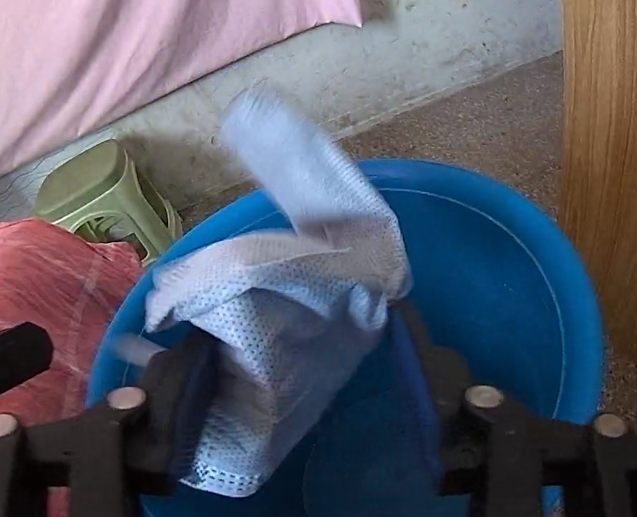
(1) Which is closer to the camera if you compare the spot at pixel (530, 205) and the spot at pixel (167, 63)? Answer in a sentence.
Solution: It's the spot at pixel (530, 205).
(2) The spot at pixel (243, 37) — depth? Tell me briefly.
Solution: Roughly 35.8 inches.
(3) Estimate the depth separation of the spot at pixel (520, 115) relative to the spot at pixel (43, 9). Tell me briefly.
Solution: Roughly 14.6 inches.
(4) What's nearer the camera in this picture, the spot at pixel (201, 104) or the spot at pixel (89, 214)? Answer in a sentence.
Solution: The closer one is the spot at pixel (89, 214).
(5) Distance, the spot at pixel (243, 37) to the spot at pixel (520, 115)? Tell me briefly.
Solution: 29.8 inches or so.
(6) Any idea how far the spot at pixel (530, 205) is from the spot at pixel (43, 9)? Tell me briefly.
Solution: Approximately 39.0 inches.
